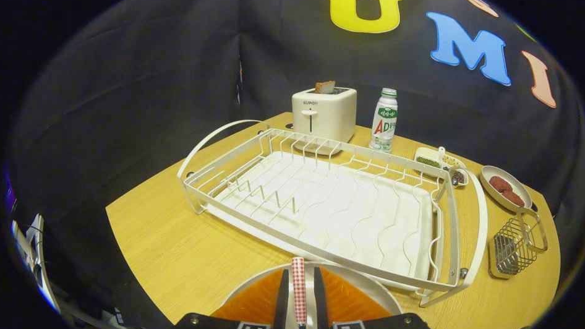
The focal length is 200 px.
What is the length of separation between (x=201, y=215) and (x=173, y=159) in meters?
0.59

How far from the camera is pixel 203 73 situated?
29.15 inches

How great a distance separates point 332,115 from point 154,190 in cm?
45.6

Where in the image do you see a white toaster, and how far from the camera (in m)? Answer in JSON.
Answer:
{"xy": [324, 114], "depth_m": 0.422}

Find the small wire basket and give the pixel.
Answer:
(516, 249)

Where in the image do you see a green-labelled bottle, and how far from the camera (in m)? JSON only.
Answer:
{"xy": [384, 120], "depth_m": 0.432}

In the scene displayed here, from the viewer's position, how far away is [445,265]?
18.3cm

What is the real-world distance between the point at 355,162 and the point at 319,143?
98 millimetres

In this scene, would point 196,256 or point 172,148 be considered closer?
point 196,256

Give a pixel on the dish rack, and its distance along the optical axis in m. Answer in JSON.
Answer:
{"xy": [337, 208], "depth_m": 0.314}

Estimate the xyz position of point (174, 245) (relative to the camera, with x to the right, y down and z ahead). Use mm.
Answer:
(-191, 139, 258)

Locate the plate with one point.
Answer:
[365,288]

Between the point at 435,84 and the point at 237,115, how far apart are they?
2.986 feet

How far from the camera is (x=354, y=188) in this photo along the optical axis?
35.5 centimetres

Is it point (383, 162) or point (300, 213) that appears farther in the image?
point (383, 162)

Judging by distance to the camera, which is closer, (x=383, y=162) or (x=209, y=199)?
(x=209, y=199)

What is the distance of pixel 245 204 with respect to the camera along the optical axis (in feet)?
1.09

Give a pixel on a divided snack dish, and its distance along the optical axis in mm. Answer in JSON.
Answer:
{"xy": [448, 161], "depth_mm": 439}

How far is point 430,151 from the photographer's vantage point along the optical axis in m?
0.48

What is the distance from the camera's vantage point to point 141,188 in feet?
1.36

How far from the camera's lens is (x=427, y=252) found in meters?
0.21

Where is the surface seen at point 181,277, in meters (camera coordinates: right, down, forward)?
(-0.158, 0.168, 0.205)

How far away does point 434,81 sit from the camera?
1.811 feet
